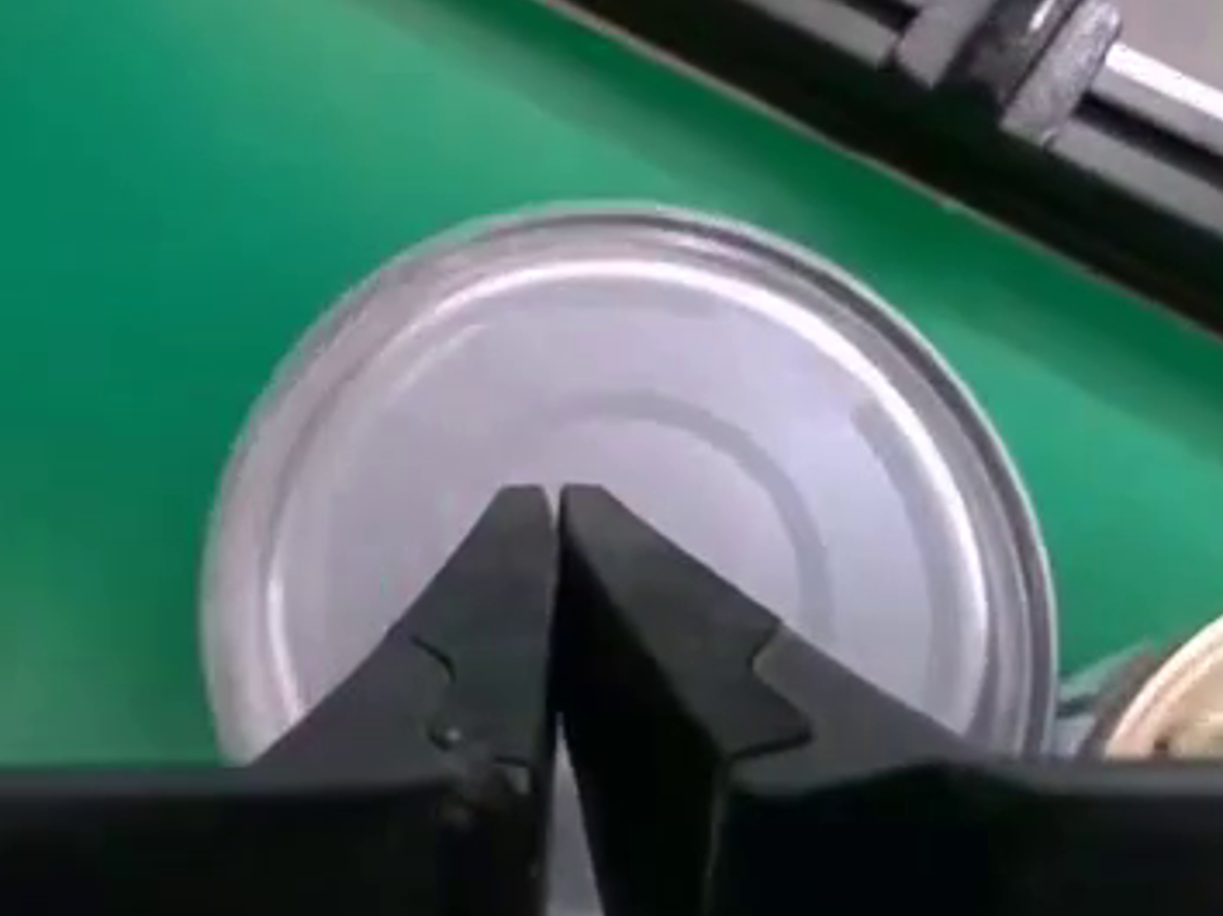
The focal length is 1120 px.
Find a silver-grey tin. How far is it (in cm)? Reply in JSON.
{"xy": [630, 350], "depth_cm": 11.9}
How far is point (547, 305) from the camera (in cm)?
12.1
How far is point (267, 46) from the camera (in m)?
0.184
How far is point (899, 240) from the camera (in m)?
0.173
